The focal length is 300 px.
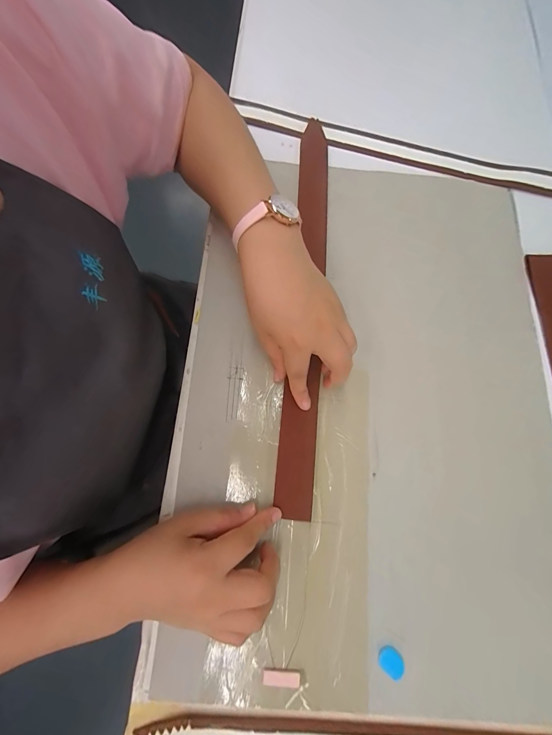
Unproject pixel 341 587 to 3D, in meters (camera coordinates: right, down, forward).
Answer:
(0.058, 0.195, 0.267)

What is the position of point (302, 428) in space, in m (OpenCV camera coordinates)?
(0.026, 0.059, 0.292)

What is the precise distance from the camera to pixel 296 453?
0.939 ft

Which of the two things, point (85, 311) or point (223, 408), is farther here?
point (223, 408)

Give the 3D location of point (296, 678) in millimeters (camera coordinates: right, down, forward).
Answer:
(17, 254, 246)

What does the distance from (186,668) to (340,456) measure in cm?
21.9

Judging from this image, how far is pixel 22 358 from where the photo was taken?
18.0cm

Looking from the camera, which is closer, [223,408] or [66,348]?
[66,348]

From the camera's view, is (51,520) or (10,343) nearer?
(10,343)

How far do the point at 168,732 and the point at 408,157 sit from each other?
0.628 metres

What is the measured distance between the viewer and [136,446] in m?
0.295

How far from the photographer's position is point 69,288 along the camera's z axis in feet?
0.661

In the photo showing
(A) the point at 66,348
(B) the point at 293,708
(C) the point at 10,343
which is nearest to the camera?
(C) the point at 10,343

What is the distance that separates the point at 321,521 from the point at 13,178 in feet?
1.078

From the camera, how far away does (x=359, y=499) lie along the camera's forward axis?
282mm

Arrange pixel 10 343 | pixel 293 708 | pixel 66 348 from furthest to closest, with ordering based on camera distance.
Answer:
pixel 293 708, pixel 66 348, pixel 10 343

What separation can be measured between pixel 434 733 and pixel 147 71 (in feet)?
1.842

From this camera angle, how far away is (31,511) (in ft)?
0.641

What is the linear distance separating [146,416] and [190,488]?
0.084 metres

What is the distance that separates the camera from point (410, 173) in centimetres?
38.3

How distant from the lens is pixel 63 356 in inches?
8.03

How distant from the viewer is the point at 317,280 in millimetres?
252

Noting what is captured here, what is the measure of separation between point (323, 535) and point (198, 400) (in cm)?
17.3
